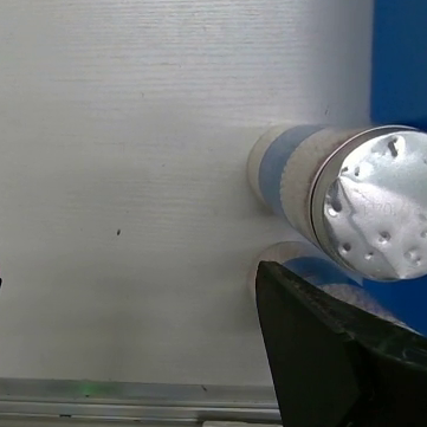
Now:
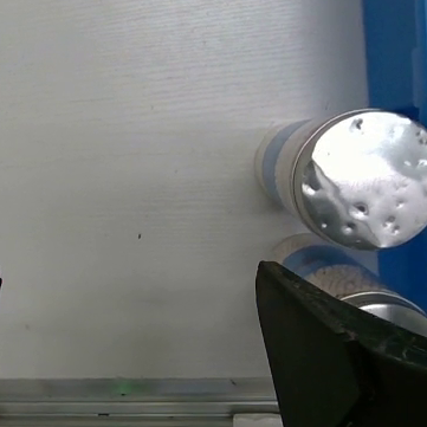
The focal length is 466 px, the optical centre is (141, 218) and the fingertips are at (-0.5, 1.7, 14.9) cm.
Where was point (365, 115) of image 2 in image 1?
[400, 133]
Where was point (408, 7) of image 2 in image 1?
out of view
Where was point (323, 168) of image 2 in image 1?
[348, 188]
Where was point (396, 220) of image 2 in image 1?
[420, 250]
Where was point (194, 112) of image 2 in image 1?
[188, 104]
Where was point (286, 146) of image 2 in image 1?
[298, 154]
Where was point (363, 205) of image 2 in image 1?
[388, 231]
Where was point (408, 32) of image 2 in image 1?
out of view
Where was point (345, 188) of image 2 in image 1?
[371, 212]
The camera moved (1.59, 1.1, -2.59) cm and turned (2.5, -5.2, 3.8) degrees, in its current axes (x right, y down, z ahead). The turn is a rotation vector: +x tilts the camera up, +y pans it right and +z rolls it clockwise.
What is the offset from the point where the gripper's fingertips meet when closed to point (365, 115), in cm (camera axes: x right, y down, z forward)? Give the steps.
Same point in image 1: (400, 133)
Lens distortion: small
With the camera's turn undone = (400, 133) rotated by (-2.5, 5.2, -3.8) degrees = (450, 130)
Parallax in x = 450 - 365 = 85 px
Pixels from centre = 450 - 141 = 309 px
Depth = (focal length * move right - pixels from centre * move ahead) / parallax = (466 * 1.59 - 309 * (-2.59)) / 85 = (740.94 - (-800.31)) / 85 = 1541.25 / 85 = 18.1 cm
Right of the camera = (x - centre x) * depth / focal length = (365 - 141) * 18.1 / 466 = 8.7 cm
Down from the camera = (y - centre y) * depth / focal length = (115 - 218) * 18.1 / 466 = -4.0 cm
Offset = (right, down, depth) - fingertips = (8.7, -4.0, 18.1) - (-0.5, 1.7, 14.9) = (9.2, -5.7, 3.2) cm
Between the fingers? no
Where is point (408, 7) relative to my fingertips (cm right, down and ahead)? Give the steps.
Same point in image 1: out of view, so can't triangulate
Estimated depth ~ 22.2 cm
Right of the camera ~ 12.9 cm
Down from the camera ~ -10.2 cm
Offset = (right, down, depth) - fingertips = (12.9, -10.2, 22.2) - (-0.5, 1.7, 14.9) = (13.4, -11.9, 7.3) cm
Between the fingers? no
